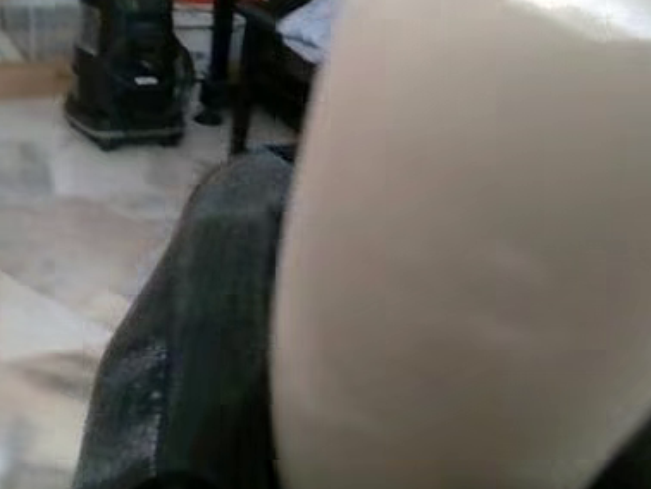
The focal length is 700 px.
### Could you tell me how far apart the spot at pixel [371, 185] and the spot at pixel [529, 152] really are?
1.6 centimetres

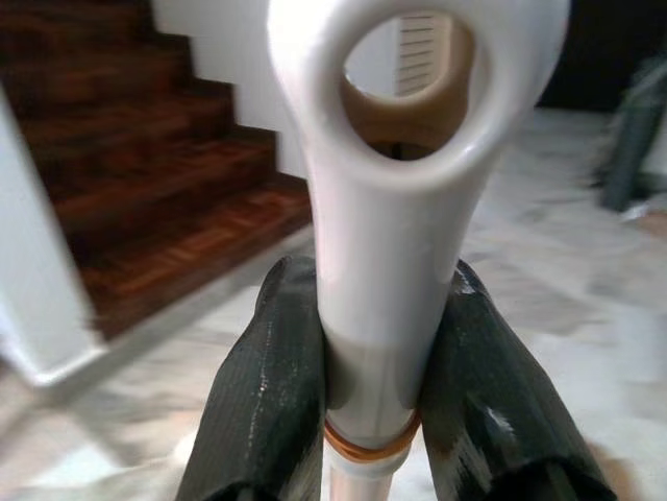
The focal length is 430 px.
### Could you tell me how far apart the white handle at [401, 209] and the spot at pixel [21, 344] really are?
111.6 centimetres

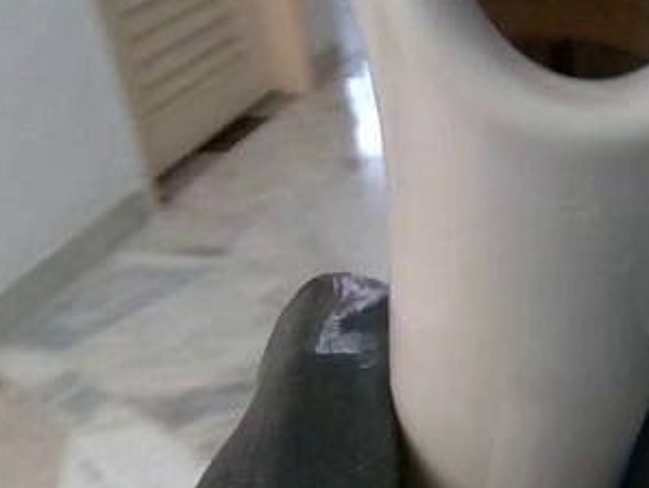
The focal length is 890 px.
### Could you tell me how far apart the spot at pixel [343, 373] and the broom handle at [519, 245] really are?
2.3 centimetres

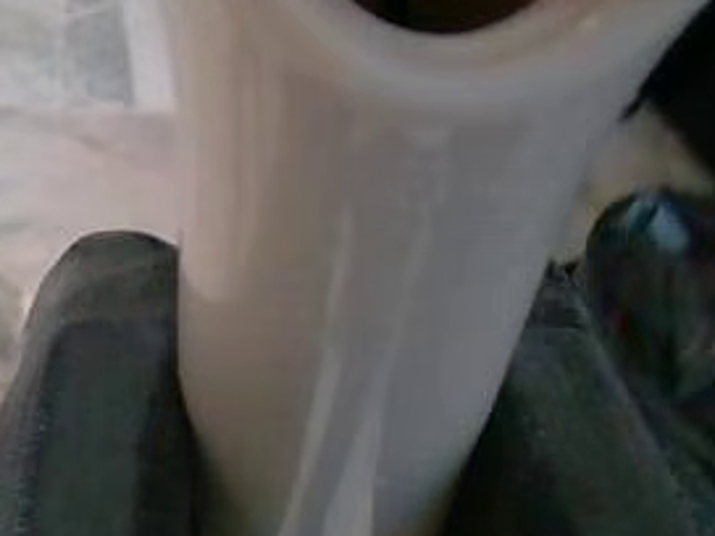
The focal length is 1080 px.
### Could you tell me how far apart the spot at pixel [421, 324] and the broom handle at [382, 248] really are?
0.6 centimetres

